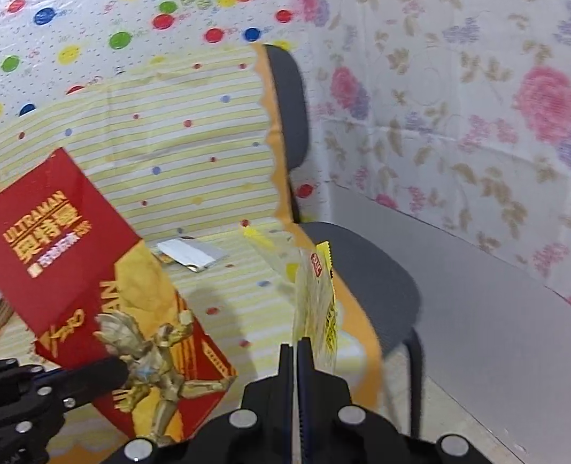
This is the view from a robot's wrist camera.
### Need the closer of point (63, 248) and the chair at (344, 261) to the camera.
point (63, 248)

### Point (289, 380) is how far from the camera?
9.3 cm

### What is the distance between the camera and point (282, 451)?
6.4 cm

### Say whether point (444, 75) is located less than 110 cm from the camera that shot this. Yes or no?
yes

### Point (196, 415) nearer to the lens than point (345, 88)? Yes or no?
yes

